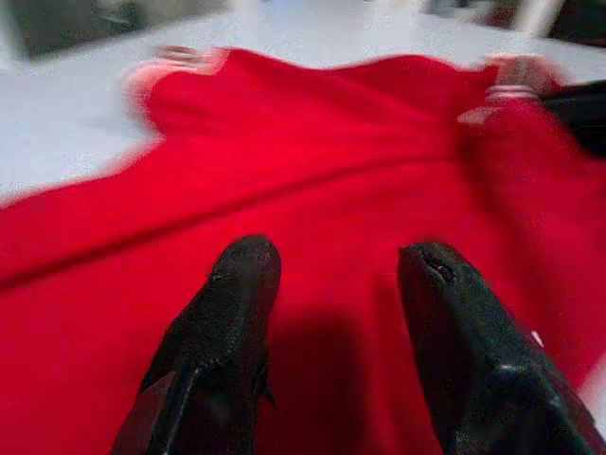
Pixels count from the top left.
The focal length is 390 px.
What is the distance between the camera and point <453, 158> in cm? Answer: 20.0 cm
How far from the camera would you say point <421, 64> is in cm? Answer: 25.5 cm
How far is point <325, 208> from point <361, 103> in cm? Answer: 11.2 cm
